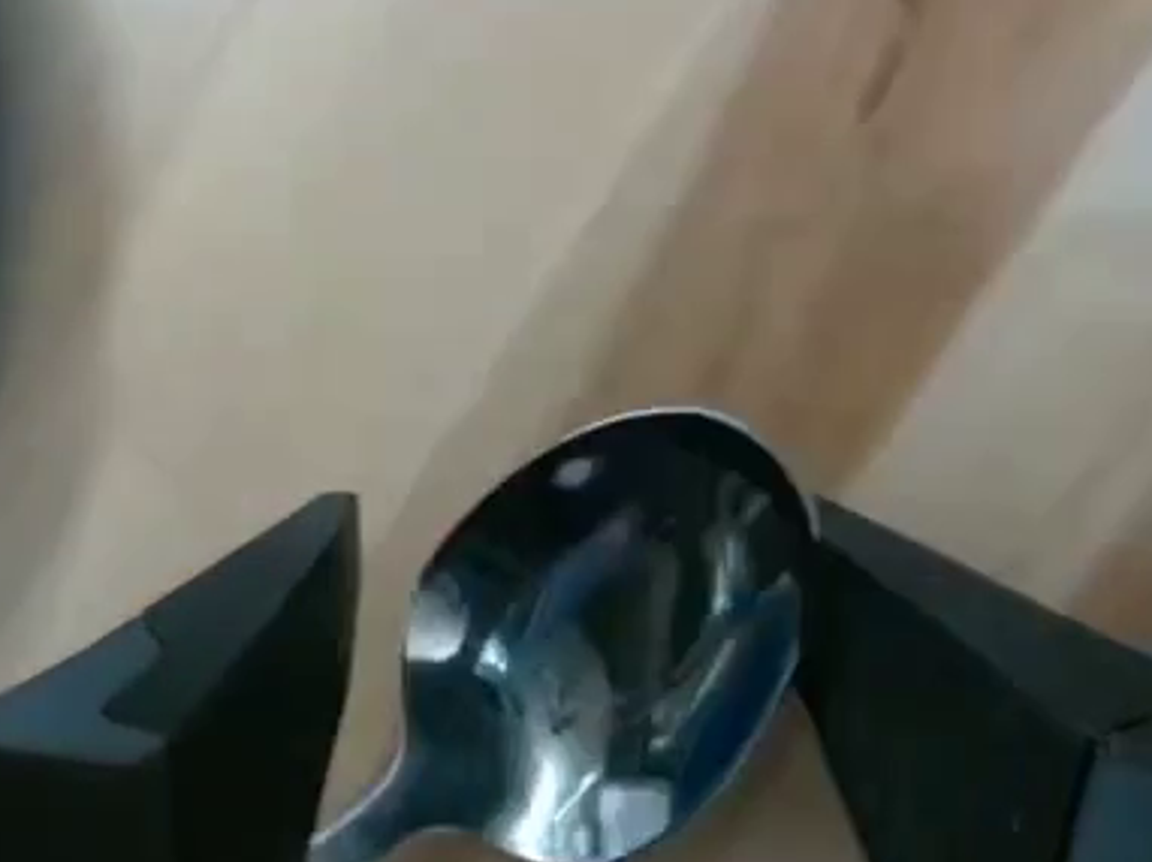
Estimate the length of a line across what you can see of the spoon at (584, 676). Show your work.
True span ≈ 3.8 cm
Endpoints: (412, 609), (752, 743)
Apparent span = sqrt((752 - 412)^2 + (743 - 609)^2) = 365 px
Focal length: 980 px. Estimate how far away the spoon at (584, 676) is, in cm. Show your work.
Distance = focal length * true span / apparent span = 980 * 3.8 / 365 = 10.2 cm
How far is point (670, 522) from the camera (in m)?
0.100
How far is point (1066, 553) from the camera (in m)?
0.106
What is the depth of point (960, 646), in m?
0.072
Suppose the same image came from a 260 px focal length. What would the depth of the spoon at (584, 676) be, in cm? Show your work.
Distance = focal length * true span / apparent span = 260 * 3.8 / 365 = 2.7 cm
